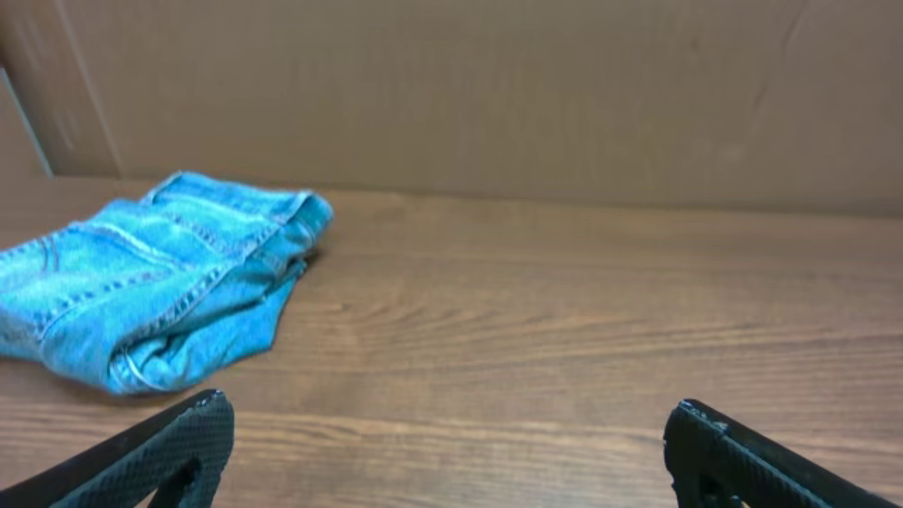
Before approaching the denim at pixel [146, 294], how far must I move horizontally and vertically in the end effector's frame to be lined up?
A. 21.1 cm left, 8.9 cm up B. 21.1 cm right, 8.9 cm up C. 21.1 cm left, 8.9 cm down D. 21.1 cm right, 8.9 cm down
C. 21.1 cm left, 8.9 cm down
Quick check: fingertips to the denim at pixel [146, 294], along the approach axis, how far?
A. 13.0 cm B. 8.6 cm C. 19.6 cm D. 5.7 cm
C. 19.6 cm
